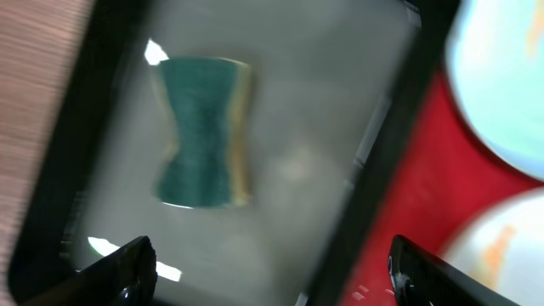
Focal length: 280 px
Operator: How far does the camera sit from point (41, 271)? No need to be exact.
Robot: 18 cm.
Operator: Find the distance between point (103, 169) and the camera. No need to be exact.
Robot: 19 cm.
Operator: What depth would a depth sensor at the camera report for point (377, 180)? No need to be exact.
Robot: 19 cm.
